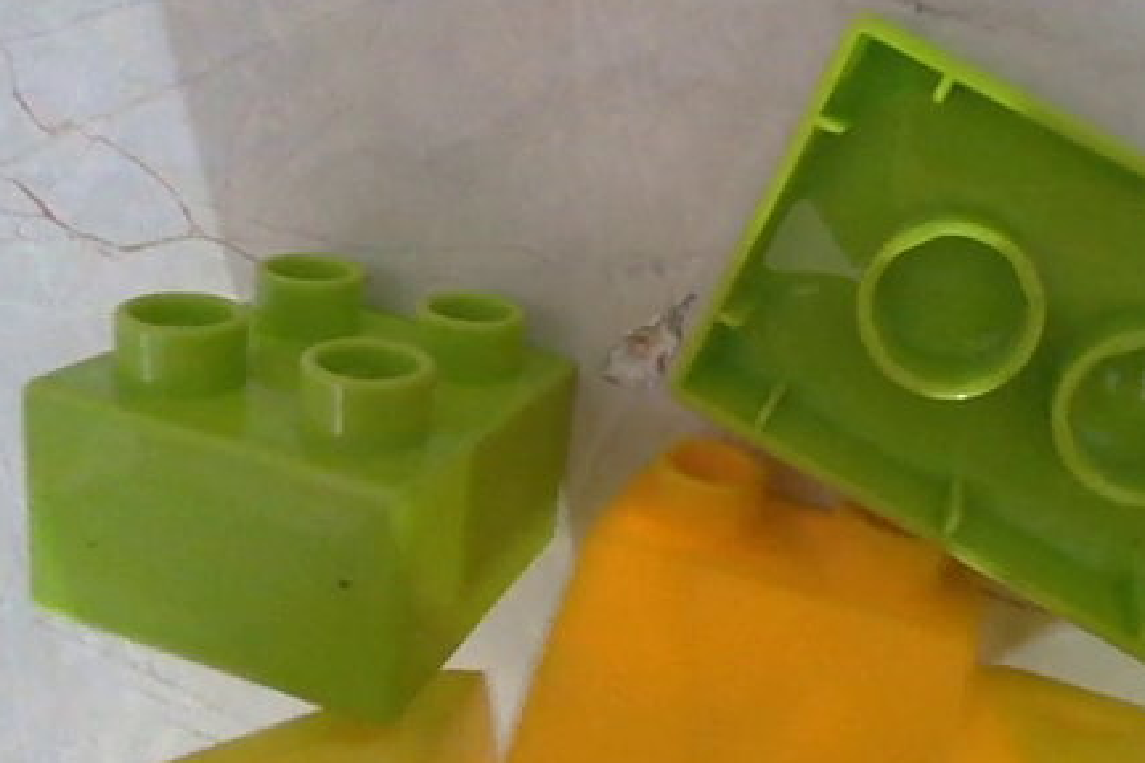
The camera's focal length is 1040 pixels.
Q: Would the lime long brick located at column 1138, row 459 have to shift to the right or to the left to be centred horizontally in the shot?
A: left
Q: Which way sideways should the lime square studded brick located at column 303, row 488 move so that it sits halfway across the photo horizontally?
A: right
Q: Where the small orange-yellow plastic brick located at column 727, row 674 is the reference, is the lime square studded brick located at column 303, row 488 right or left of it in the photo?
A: left
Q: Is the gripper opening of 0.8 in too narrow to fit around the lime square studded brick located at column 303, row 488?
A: yes
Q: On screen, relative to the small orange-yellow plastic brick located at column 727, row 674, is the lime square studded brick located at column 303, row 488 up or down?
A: up
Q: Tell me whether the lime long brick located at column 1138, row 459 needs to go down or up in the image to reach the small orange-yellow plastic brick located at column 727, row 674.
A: down
